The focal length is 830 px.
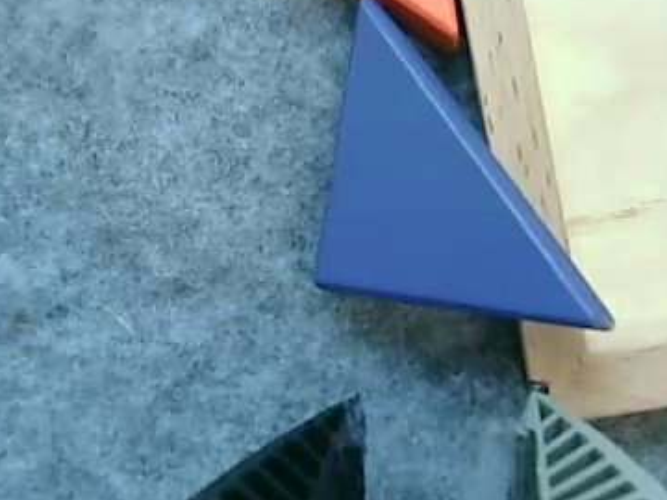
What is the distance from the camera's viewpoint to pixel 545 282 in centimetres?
11.2

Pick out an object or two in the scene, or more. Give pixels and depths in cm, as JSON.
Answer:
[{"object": "dark blue triangle", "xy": [432, 206], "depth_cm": 12.1}]

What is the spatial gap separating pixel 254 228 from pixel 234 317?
0.01 meters

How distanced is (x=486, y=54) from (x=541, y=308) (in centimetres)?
4.4

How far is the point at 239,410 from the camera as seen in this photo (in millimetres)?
138

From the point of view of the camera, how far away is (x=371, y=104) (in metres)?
0.13

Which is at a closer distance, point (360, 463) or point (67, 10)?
point (360, 463)

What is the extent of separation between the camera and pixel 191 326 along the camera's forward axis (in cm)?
14.2

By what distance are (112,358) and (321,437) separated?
4.5cm

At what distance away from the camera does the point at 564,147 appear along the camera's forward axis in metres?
0.14

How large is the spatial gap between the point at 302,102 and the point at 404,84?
0.02 meters

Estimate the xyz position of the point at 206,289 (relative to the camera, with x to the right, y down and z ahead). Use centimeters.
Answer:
(-2.1, 0.7, 14.2)

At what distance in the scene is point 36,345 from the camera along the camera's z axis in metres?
0.14

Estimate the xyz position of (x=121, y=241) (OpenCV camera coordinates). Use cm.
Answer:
(-3.6, -0.1, 14.6)

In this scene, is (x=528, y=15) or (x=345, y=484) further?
(x=528, y=15)

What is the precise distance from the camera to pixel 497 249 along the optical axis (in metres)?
0.12

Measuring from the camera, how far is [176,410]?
0.14m
